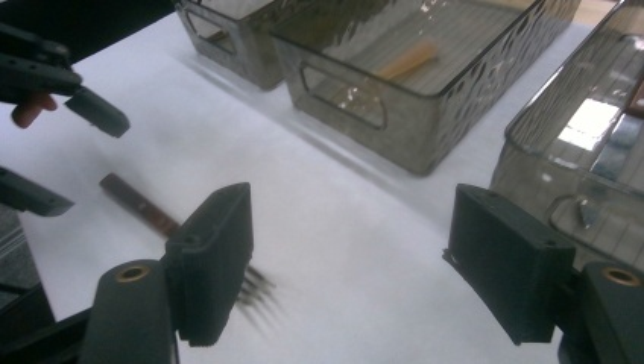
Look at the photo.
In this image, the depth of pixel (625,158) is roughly 22.4 cm.
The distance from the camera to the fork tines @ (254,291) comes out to 21.2 cm.
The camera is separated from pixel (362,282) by 20.5 cm.
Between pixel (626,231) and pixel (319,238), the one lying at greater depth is pixel (319,238).
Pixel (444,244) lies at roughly 21.2 cm from the camera.
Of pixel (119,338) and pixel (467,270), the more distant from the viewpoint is pixel (467,270).
